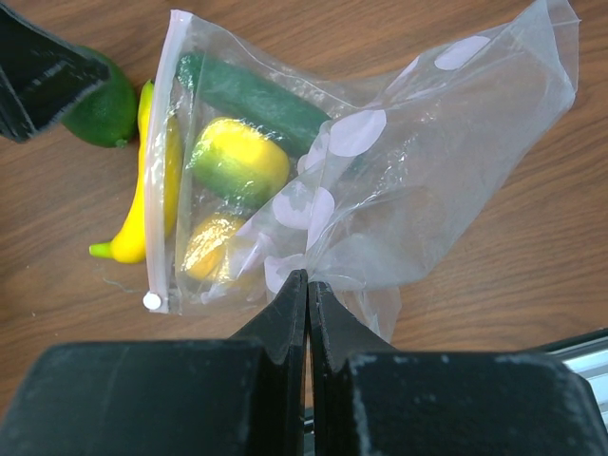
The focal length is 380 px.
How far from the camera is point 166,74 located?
282 mm

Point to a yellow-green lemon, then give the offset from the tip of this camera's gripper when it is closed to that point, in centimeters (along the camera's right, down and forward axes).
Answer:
(237, 160), offset (-5.3, -7.2, 12.5)

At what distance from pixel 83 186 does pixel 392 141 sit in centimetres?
29.3

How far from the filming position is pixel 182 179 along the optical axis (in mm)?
292

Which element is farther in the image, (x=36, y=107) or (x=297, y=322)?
(x=36, y=107)

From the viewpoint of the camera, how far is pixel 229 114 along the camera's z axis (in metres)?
0.284

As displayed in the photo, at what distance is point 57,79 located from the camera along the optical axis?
0.228 m

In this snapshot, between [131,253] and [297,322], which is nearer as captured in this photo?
[297,322]

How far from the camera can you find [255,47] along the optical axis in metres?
0.320

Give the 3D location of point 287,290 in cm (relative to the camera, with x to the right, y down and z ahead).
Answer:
(-0.8, 1.8, 11.9)

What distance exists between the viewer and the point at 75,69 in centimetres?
23.7

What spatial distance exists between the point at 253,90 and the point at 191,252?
0.447 ft

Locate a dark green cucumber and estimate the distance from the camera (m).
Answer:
[257,95], 0.286 m

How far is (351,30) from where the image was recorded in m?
0.311

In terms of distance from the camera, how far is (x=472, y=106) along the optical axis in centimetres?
22.7

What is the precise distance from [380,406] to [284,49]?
13.24 inches

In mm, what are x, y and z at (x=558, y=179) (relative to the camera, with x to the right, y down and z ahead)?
(198, -44, 296)

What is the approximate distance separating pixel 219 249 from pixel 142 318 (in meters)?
0.127
